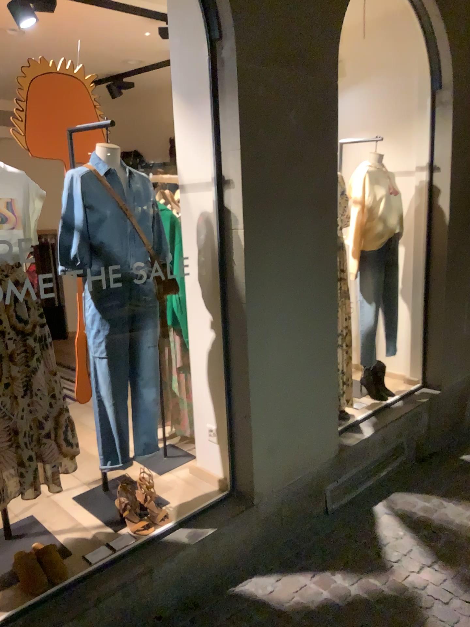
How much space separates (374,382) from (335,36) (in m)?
2.25

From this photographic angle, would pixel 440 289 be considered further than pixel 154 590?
Yes

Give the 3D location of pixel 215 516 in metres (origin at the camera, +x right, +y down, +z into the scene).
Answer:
(-0.08, 0.95, 2.38)

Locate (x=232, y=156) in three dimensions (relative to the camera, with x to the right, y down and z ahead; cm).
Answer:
(-1, -62, 216)

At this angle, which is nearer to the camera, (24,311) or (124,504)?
(24,311)

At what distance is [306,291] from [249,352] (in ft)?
1.50

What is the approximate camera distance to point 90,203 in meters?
2.02

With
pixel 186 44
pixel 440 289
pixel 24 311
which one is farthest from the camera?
pixel 440 289

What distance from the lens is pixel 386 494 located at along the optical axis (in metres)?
3.19

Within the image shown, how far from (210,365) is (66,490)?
962mm

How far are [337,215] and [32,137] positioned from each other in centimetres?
183

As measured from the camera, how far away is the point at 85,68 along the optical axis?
3732 mm

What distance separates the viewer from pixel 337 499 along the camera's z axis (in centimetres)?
297

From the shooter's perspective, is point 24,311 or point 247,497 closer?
point 24,311

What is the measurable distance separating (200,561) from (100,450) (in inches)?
25.5

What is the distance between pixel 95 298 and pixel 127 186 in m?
0.47

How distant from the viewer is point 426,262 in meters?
3.63

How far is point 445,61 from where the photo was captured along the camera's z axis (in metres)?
3.35

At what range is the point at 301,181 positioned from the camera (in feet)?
8.00

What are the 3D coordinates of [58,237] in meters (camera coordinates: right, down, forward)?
(-0.67, -0.27, 2.02)

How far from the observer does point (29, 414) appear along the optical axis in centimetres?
187

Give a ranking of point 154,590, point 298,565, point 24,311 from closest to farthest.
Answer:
point 24,311 < point 154,590 < point 298,565

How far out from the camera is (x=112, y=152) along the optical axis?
218 centimetres
